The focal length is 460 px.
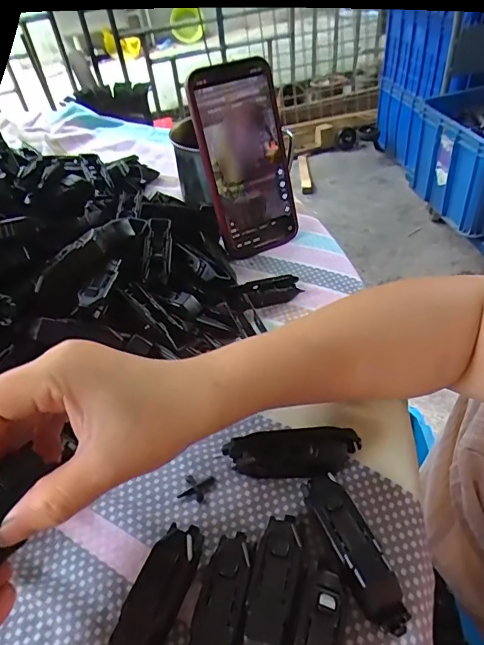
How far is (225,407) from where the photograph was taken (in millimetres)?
229

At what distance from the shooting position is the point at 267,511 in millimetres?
265

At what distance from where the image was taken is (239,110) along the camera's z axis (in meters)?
0.401

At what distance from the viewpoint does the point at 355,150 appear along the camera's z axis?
2585mm

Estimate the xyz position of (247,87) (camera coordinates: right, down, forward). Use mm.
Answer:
(5, -202, 400)

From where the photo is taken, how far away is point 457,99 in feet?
5.483

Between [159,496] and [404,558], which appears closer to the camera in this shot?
[404,558]

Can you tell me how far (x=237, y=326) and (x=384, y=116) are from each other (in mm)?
2357

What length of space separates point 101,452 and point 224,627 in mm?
97

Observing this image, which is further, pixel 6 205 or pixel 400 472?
pixel 6 205

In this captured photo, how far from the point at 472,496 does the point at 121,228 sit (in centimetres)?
38.0

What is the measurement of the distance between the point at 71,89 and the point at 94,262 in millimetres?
2508

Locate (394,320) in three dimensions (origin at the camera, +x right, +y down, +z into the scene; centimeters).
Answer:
(9.8, -0.1, 29.7)

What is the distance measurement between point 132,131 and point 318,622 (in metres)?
0.672

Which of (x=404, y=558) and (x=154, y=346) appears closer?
(x=404, y=558)

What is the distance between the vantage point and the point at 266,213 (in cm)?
43.8

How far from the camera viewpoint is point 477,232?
1556mm

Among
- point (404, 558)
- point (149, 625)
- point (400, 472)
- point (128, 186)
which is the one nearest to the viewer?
point (149, 625)

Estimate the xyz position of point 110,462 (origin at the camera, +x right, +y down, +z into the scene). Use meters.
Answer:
(-0.055, 0.059, 0.195)

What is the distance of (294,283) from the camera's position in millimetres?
401

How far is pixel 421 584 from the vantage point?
0.233 metres

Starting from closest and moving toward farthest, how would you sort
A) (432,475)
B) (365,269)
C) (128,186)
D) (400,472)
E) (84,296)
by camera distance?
(400,472), (84,296), (128,186), (432,475), (365,269)

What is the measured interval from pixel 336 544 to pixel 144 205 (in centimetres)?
32.3
